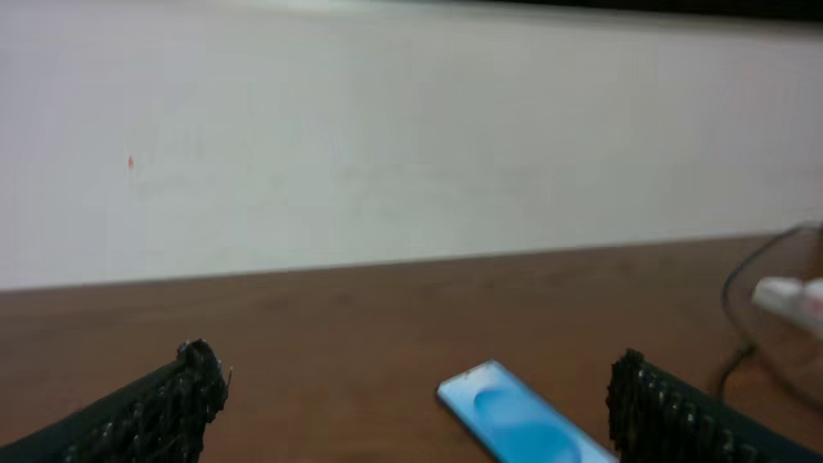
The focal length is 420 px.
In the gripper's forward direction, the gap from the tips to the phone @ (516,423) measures 17.2 cm.
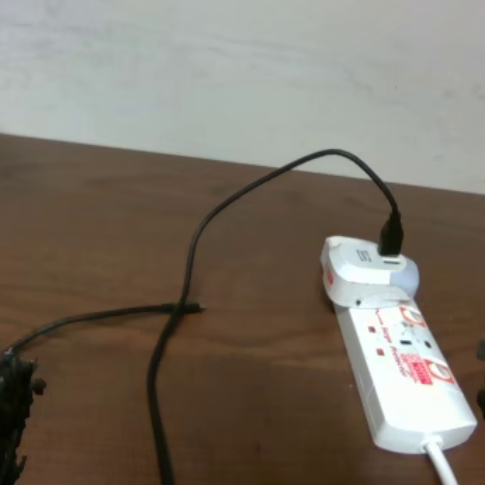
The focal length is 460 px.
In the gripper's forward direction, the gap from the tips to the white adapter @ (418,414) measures 12.5 cm.
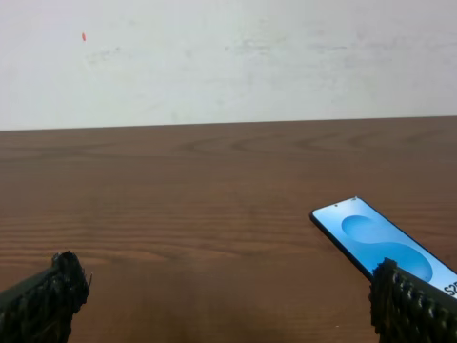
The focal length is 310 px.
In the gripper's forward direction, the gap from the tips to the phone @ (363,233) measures 20.0 cm.
